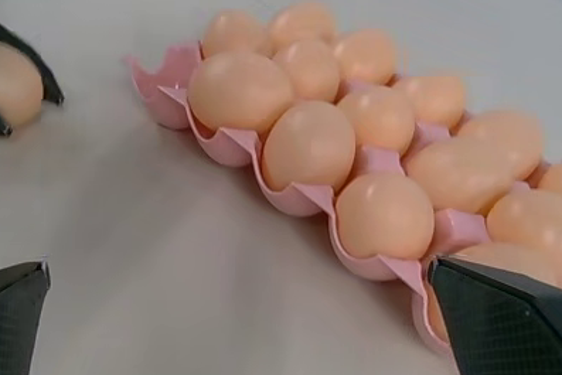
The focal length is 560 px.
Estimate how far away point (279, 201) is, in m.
0.255
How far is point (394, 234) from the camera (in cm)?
22.8
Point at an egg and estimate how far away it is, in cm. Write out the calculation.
Position in the image: (309, 149)
Opposite edges: (263, 146), (354, 144)
Size in the image = √((354 - 263)² + (146 - 144)²) = 91 px
True size ≈ 4.0 cm
Depth = focal length × true size / size in the image = 560 × 4.0 / 91 = 24.6 cm
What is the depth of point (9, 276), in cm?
9.1
